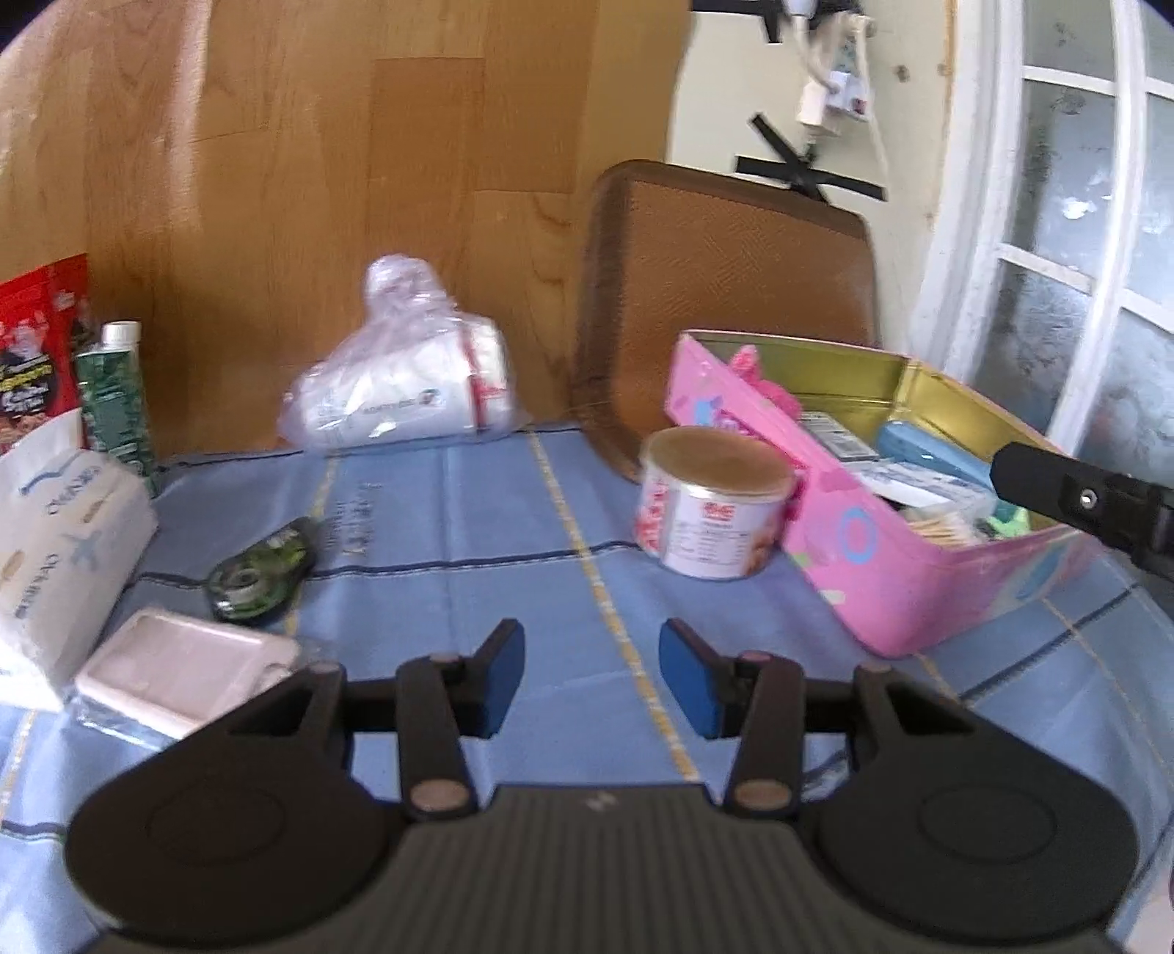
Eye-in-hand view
How wide should I open the fingers to get around the round can @ (x=712, y=507)? Use inches. approx. 3.1 inches
Which of the blue tablecloth @ (x=456, y=529) and the pink tin @ (x=903, y=588) is the camera farther from? the blue tablecloth
Range to the round can @ (x=712, y=507)? Use inches. approx. 10.5 inches
